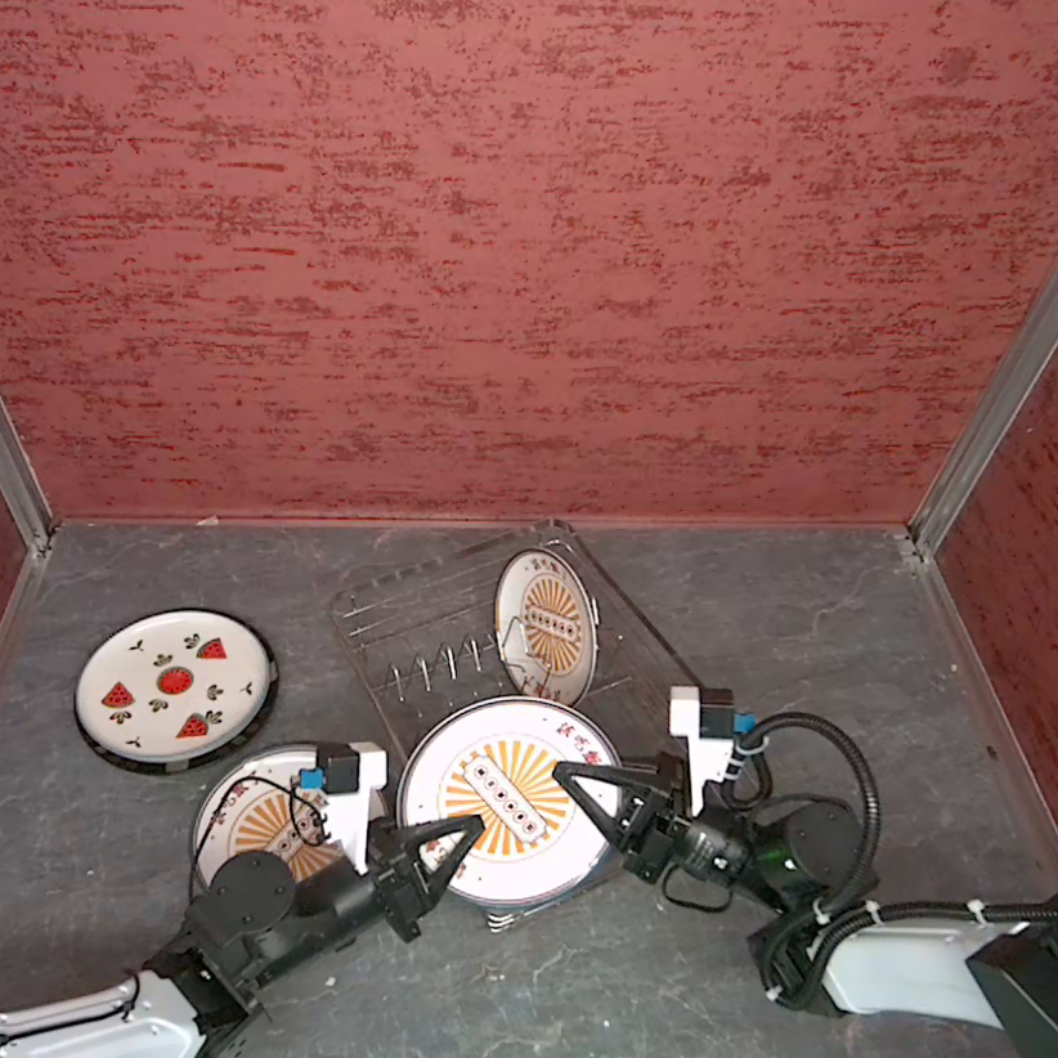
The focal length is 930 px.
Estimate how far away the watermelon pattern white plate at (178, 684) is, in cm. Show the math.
Edge pixels: (78, 713), (277, 656)
Physical size ≈ 22.2 cm
Apparent size = √((277 − 78)² + (713 − 656)²) = 207 px
Distance from the camera = focal length × physical size / apparent size = 930 × 22.2 / 207 = 99.7 cm
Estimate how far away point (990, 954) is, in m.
0.49
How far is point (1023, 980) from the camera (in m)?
0.47
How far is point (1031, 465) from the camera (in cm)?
108.9
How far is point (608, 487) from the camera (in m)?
1.23
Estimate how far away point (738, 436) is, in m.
1.17
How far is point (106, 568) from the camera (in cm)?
120.4
